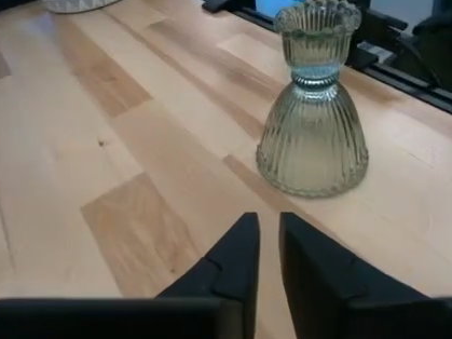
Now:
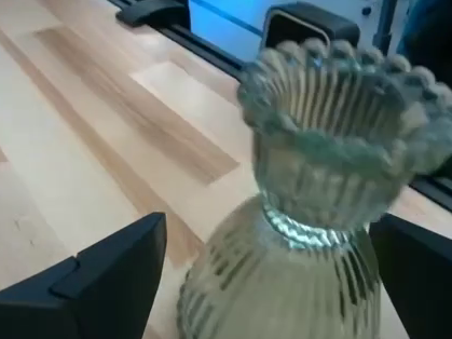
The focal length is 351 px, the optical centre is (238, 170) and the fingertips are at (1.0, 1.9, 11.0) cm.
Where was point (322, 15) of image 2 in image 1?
out of view
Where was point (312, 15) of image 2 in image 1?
out of view
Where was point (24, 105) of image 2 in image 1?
[155, 69]
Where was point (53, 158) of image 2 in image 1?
[179, 95]
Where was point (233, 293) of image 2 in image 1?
[285, 130]
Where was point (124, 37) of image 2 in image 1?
[209, 20]
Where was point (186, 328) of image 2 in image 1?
[263, 168]
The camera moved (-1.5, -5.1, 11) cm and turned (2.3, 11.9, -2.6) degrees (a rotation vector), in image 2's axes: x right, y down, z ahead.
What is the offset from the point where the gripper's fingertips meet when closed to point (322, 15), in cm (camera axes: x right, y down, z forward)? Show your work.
Match in image 1: out of view, so can't triangulate
Estimated depth ≈ 18.7 cm
Right of the camera = (x − centre x) × depth / focal length = (322 − 238) × 18.7 / 351 = 4.5 cm
Down from the camera = (y − centre y) × depth / focal length = (15 − 170) × 18.7 / 351 = -8.3 cm
From the fingertips = (right, down, depth) − fingertips = (4.5, -8.3, 18.7) − (1.0, 1.9, 11.0) = (3.5, -10.2, 7.7) cm
Between the fingers? no
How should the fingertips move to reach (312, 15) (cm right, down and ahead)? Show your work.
Match in image 1: out of view, so can't triangulate
Estimated depth ≈ 18.6 cm
Right of the camera = (x − centre x) × depth / focal length = (312 − 238) × 18.6 / 351 = 3.9 cm
Down from the camera = (y − centre y) × depth / focal length = (15 − 170) × 18.6 / 351 = -8.2 cm
From the fingertips = (right, down, depth) − fingertips = (3.9, -8.2, 18.6) − (1.0, 1.9, 11.0) = (2.9, -10.1, 7.6) cm
Between the fingers? no
